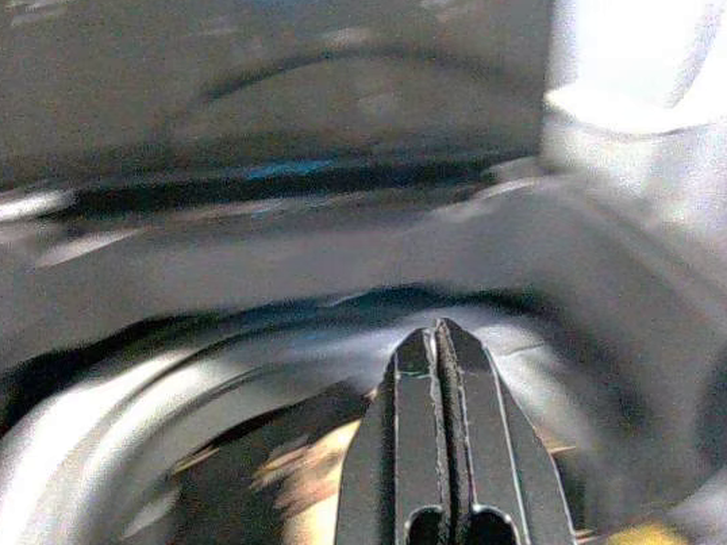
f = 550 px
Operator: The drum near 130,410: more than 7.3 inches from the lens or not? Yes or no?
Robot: yes
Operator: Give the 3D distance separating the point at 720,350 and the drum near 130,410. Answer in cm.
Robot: Straight line: 37.9 centimetres.
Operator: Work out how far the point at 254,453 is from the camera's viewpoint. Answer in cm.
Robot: Roughly 40.6 centimetres.
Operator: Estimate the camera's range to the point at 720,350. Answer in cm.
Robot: Its depth is about 27.3 centimetres.
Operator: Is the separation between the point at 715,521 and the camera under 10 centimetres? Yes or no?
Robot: no
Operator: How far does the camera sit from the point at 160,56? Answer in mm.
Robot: Maybe 338 millimetres.
